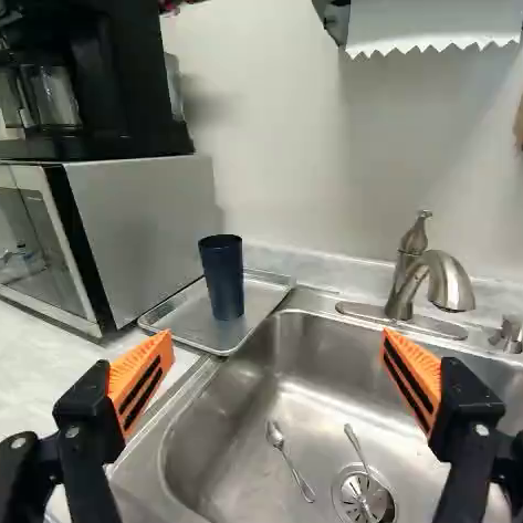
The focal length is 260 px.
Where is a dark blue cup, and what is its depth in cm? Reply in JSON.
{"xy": [221, 249], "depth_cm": 49.0}
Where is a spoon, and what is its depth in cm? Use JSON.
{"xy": [275, 437], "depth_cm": 55.0}
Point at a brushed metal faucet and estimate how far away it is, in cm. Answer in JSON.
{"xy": [449, 293], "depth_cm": 31.3}
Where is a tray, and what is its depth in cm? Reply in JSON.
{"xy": [187, 314], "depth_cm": 57.9}
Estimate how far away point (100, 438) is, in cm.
10.9
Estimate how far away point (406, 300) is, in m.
0.516
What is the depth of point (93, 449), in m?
0.099
